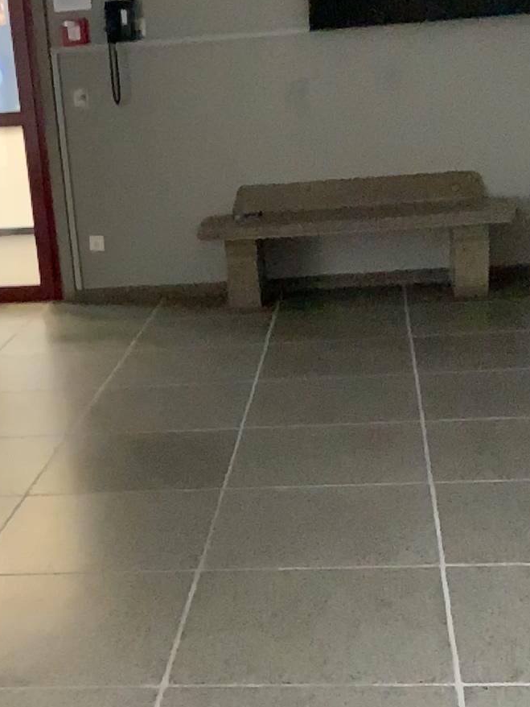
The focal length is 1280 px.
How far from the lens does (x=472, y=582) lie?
343cm

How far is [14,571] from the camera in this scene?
3683mm

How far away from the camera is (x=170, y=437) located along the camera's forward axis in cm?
479

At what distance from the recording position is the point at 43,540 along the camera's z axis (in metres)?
3.90

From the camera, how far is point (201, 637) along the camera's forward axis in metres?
3.20

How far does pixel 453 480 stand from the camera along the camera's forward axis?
4.22 metres
